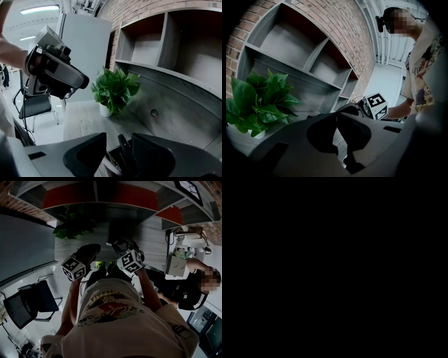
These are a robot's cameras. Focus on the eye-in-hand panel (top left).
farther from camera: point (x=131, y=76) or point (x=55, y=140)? point (x=55, y=140)
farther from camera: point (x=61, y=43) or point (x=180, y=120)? point (x=180, y=120)
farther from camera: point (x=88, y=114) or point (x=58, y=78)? point (x=88, y=114)
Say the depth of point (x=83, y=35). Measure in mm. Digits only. 655
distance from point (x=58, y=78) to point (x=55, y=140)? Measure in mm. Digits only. 1294
